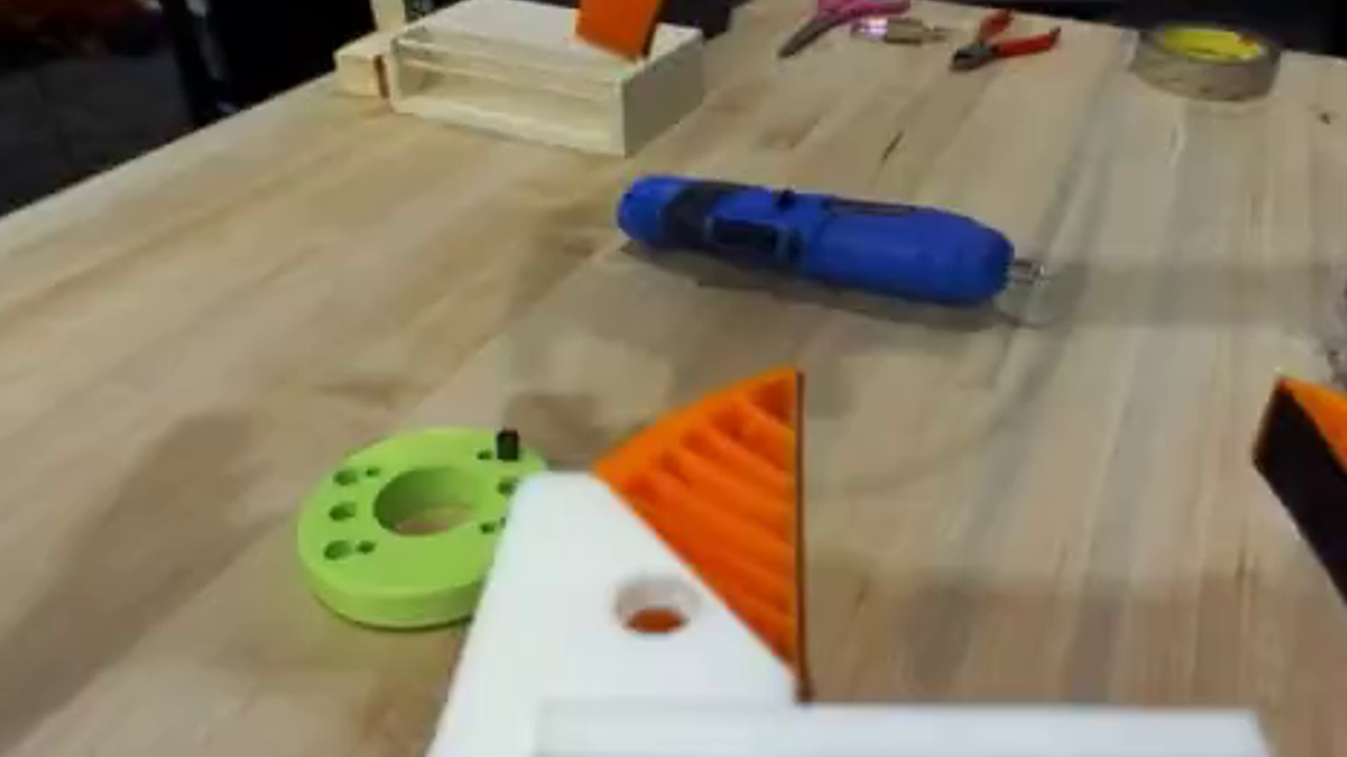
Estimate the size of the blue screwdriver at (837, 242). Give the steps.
True span ≈ 22.5 cm
Endpoints: (618, 211), (1036, 270)
Span in pixels = √((1036 − 618)² + (270 − 211)²) = 422 px
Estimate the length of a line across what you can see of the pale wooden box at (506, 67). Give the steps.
True span ≈ 21.4 cm
Endpoints: (387, 48), (701, 100)
Span in pixels = √((701 − 387)² + (100 − 48)²) = 318 px
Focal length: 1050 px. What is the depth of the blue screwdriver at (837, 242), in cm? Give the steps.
Depth = focal length × true span ÷ span in pixels = 1050 × 22.5 ÷ 422 = 56.0 cm
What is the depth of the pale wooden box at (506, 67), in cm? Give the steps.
Depth = focal length × true span ÷ span in pixels = 1050 × 21.4 ÷ 318 = 70.7 cm
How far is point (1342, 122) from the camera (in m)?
0.748
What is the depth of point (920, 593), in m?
0.374
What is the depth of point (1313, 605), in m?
0.373
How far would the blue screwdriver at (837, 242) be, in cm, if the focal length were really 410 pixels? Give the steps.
Depth = focal length × true span ÷ span in pixels = 410 × 22.5 ÷ 422 = 21.9 cm
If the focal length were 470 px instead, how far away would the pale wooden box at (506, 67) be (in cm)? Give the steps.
Depth = focal length × true span ÷ span in pixels = 470 × 21.4 ÷ 318 = 31.6 cm
